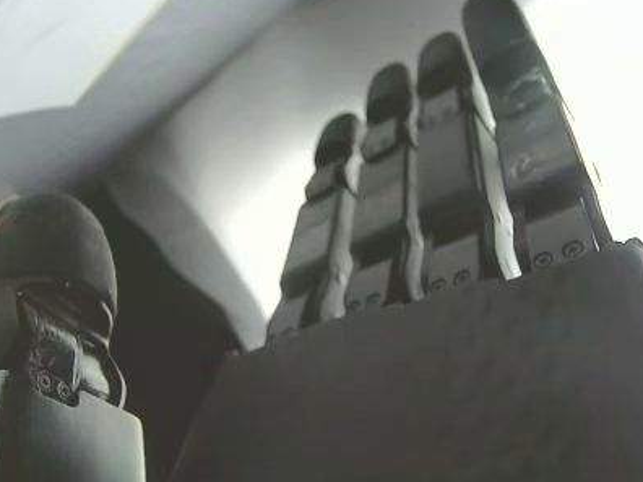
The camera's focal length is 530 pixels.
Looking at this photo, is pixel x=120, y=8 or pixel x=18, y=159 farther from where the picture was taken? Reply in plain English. pixel x=18, y=159
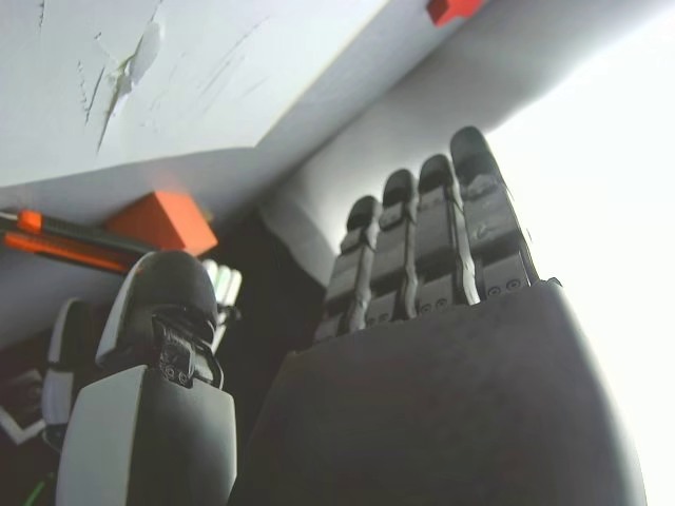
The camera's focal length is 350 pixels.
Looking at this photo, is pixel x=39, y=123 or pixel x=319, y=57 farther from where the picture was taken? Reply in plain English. pixel x=319, y=57
